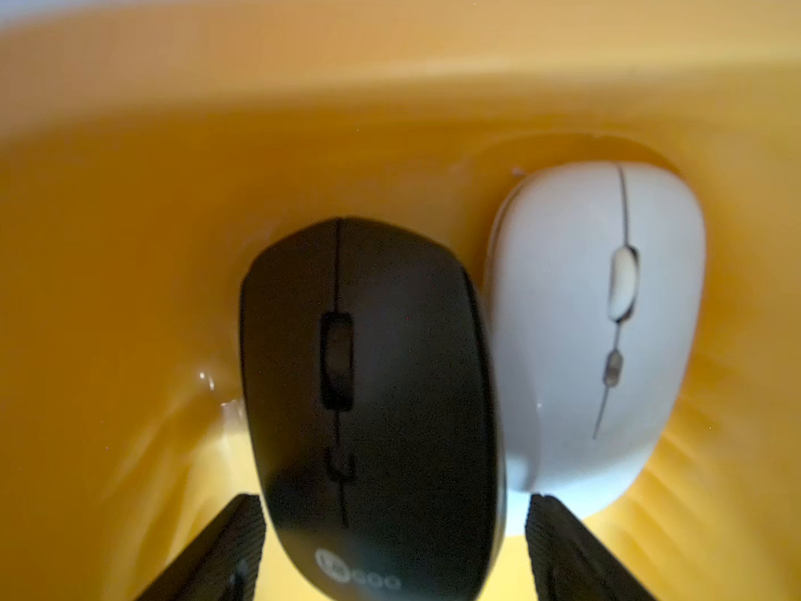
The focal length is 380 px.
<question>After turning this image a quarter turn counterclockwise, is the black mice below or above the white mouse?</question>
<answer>Below.</answer>
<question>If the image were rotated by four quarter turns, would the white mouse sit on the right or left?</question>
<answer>Right.</answer>
